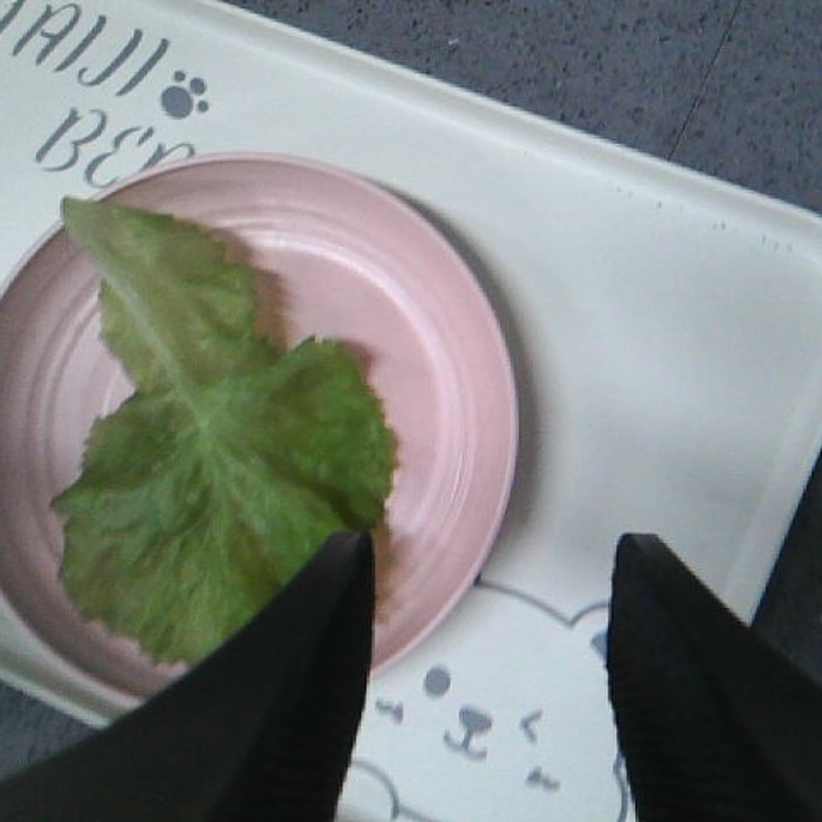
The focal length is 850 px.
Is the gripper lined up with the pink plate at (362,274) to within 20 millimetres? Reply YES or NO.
NO
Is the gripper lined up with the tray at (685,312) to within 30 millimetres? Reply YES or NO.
NO
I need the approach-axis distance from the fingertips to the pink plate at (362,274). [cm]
20.8 centimetres
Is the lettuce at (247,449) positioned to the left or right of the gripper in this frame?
left
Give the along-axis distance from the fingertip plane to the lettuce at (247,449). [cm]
16.0 centimetres
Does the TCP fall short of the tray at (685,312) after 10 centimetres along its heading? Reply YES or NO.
YES
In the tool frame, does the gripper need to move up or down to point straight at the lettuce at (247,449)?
down
